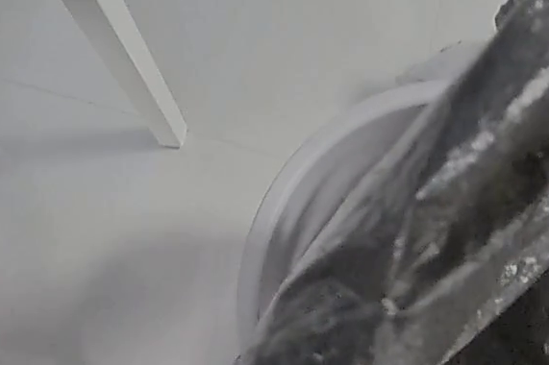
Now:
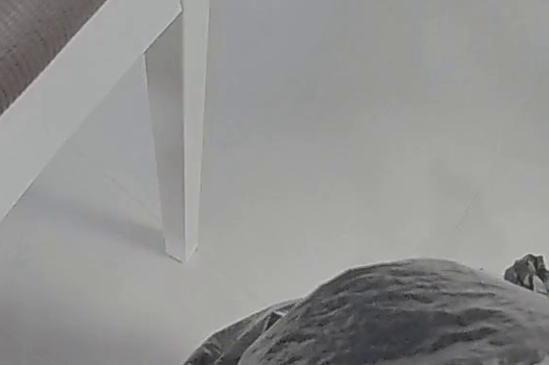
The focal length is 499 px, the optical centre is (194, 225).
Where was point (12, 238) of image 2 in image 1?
[13, 196]
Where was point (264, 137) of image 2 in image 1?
[213, 0]
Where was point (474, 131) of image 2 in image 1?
out of view
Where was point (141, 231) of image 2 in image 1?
[129, 136]
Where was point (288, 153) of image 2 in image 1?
[242, 4]
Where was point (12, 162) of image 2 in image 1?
out of view
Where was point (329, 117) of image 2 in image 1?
out of view
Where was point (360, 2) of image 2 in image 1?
out of view
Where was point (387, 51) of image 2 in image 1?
out of view
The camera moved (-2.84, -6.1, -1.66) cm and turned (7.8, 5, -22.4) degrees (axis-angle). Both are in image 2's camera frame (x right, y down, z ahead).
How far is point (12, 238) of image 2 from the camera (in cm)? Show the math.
Same point in image 1: (13, 196)
Lens distortion: too large to triangulate
Depth by eye ≈ 54.3 cm
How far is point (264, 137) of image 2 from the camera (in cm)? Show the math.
Same point in image 1: (213, 0)
Lens distortion: too large to triangulate
Depth by eye ≈ 59.9 cm
